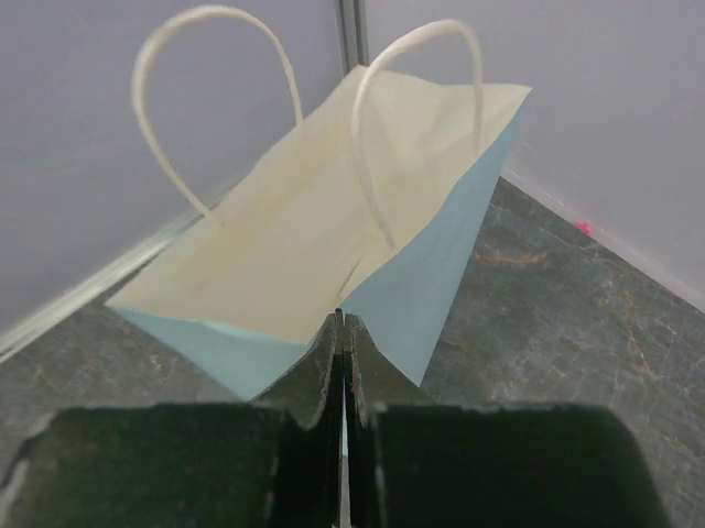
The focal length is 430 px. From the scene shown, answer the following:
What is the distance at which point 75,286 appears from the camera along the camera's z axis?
568 millimetres

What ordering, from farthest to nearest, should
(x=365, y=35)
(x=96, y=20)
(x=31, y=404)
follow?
(x=365, y=35) > (x=31, y=404) > (x=96, y=20)

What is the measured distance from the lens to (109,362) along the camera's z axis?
49.0 cm

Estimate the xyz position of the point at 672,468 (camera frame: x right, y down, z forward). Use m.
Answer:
(0.291, 0.184, 0.386)

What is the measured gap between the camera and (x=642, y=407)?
413mm

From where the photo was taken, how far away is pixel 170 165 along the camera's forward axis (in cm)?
57.9

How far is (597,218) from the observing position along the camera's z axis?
0.509 m

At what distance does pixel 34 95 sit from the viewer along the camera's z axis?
1.399 ft

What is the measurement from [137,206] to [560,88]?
53.8 cm

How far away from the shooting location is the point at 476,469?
0.032m

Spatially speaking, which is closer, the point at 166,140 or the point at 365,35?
the point at 166,140

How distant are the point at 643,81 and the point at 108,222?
0.623 m

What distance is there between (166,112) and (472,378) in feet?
1.559

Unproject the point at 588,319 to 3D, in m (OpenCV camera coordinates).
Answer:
(0.257, 0.059, 0.462)

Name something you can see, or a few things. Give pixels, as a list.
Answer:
- light-blue paper bag (321, 253)

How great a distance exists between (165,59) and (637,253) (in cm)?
58.5

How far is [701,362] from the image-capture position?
42.9 cm

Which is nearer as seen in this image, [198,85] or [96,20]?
[96,20]
